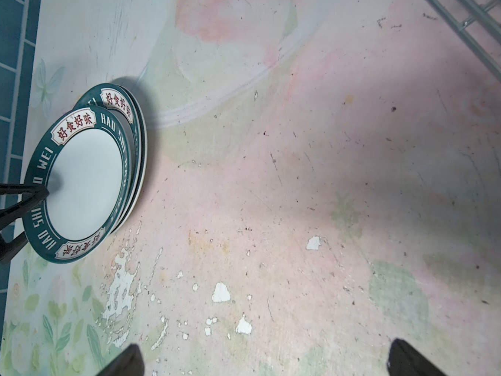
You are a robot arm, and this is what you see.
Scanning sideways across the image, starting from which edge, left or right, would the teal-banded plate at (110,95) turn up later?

Right

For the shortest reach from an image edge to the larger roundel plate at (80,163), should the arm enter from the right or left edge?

Left

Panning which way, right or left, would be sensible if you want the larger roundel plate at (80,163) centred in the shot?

Left

